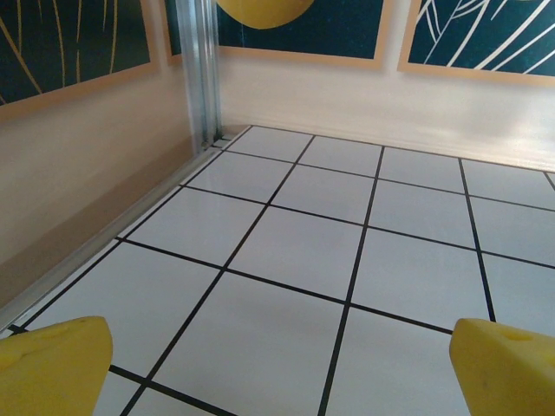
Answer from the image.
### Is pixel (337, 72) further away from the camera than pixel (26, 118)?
yes

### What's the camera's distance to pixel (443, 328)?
roughly 23.3 centimeters

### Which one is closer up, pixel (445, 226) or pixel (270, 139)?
pixel (445, 226)

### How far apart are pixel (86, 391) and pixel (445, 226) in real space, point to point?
roughly 32.6 centimeters

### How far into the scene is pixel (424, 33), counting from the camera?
roughly 40.0 centimeters

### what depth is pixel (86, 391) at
roughly 8.3 centimeters

